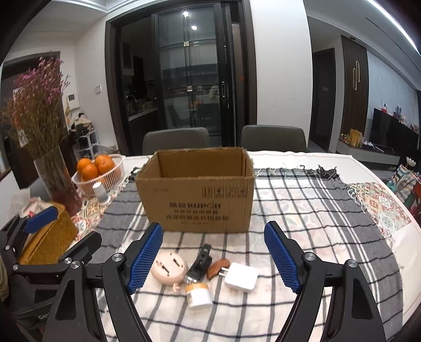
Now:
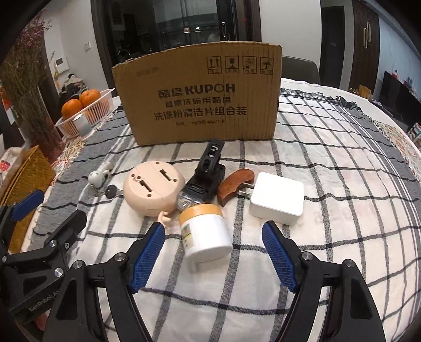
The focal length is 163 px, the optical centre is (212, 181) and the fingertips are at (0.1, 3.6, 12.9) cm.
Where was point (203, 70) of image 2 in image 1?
[200, 194]
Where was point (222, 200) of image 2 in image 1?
[209, 278]
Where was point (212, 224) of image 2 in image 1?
[202, 293]
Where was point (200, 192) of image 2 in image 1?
[196, 275]
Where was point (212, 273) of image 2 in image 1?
[202, 316]
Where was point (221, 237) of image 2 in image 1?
[207, 300]
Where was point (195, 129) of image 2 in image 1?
[194, 226]
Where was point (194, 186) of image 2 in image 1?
[193, 272]
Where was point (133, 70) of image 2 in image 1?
[151, 186]
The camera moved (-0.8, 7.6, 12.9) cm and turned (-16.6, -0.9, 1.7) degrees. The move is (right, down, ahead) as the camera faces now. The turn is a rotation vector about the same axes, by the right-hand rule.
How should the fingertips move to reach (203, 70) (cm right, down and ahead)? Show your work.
Same point in image 1: (200, 194)
Lens distortion: too large to triangulate
Depth by eye ≈ 16.5 cm
Right of the camera ≈ -1.1 cm
Down from the camera ≈ -13.6 cm
From the fingertips = (right, down, depth) − fingertips = (-1.1, -13.6, 16.5) − (0.1, 3.6, 12.9) = (-1.2, -17.2, 3.6) cm
Between the fingers? no
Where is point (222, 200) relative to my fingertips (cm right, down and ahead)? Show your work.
Same point in image 1: (209, 278)
Lens distortion: too large to triangulate
Depth by eye ≈ 17.0 cm
Right of the camera = (x − centre x) × depth / focal length = (222 − 212) × 17.0 / 163 = 1.0 cm
Down from the camera = (y − centre y) × depth / focal length = (200 − 181) × 17.0 / 163 = 2.0 cm
From the fingertips = (right, down, depth) − fingertips = (1.0, 2.0, 17.0) − (0.1, 3.6, 12.9) = (0.9, -1.6, 4.1) cm
Between the fingers? no
